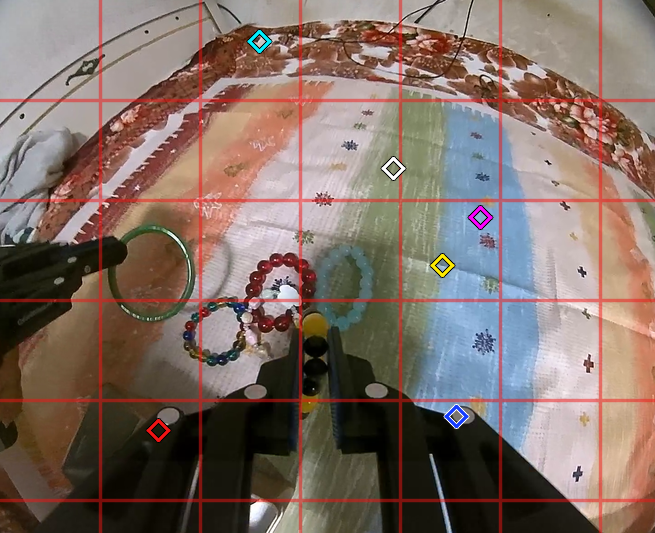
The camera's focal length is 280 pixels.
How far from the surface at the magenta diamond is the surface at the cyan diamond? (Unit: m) 0.845
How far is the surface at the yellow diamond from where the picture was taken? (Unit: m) 0.258
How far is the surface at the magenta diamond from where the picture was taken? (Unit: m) 0.290
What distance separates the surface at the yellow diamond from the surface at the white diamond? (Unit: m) 0.149
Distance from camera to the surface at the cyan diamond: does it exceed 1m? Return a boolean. False
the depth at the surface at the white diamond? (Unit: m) 0.337
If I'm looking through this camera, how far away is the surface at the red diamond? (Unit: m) 0.053
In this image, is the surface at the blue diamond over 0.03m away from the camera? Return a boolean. True
